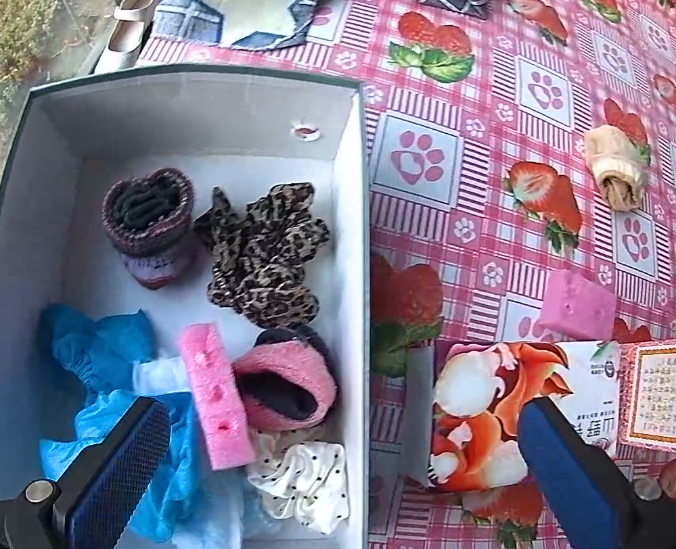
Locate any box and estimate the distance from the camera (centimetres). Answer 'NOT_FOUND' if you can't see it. (15,241), 19cm
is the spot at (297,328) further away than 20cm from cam Yes
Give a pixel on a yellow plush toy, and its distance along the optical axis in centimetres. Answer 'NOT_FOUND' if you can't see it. NOT_FOUND
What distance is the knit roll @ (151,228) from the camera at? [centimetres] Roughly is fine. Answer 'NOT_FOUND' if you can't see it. About 21cm
